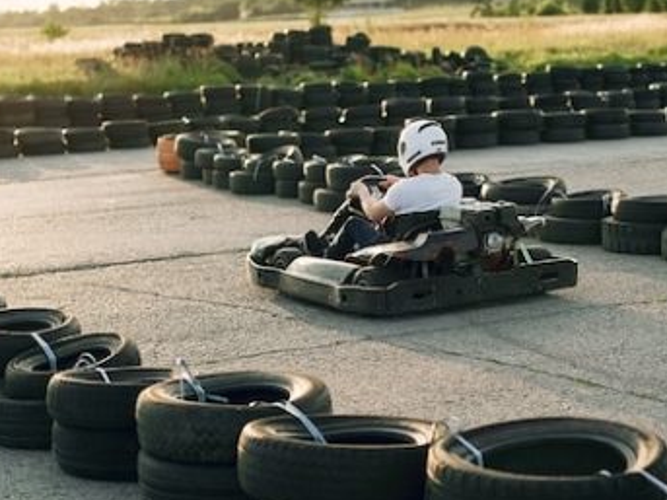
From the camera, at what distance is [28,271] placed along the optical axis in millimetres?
10403

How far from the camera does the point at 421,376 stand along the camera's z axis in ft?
22.0

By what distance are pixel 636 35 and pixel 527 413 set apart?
38.5 m

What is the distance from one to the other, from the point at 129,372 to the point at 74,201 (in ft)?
30.5

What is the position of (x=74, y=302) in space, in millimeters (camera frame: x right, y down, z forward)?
(-1651, 335, 9122)

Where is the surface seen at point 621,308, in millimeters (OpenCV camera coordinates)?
(1674, 340, 8135)

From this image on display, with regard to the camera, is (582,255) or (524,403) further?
(582,255)

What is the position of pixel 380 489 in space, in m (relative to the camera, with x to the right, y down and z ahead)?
(0.14, 0.72, 4.28)

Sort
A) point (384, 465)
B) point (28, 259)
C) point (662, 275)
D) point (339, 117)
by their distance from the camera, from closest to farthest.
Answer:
point (384, 465) < point (662, 275) < point (28, 259) < point (339, 117)

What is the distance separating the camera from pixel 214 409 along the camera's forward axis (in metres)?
4.94

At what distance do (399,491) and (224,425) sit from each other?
32.3 inches

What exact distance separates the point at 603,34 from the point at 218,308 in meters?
39.4

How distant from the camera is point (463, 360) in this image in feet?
22.9

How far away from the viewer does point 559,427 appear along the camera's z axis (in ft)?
14.5

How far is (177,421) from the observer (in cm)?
492

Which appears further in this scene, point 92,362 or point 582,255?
point 582,255

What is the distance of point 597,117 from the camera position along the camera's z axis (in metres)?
19.3

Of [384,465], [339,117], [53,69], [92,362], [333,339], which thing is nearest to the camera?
[384,465]

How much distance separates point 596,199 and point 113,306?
3.66 m

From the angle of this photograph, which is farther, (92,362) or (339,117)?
(339,117)

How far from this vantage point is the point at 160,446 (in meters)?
4.96

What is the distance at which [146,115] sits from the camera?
2218 cm

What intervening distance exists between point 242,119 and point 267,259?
10928 mm
